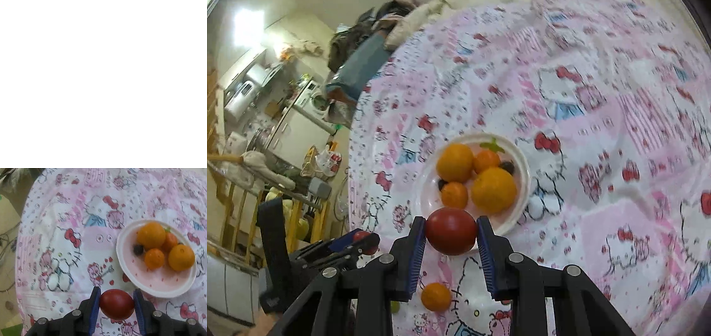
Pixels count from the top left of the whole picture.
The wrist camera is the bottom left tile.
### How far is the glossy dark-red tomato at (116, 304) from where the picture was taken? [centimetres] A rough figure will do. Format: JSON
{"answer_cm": 10}

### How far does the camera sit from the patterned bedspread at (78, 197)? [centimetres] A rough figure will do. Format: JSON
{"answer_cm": 32}

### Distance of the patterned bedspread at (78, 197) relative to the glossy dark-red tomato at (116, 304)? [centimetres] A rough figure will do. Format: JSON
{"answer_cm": 32}

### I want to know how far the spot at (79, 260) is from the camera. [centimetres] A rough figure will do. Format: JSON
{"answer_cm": 22}

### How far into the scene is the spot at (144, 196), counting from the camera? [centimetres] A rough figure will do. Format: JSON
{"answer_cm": 33}

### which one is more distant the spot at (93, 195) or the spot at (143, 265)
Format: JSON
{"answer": "spot at (93, 195)"}

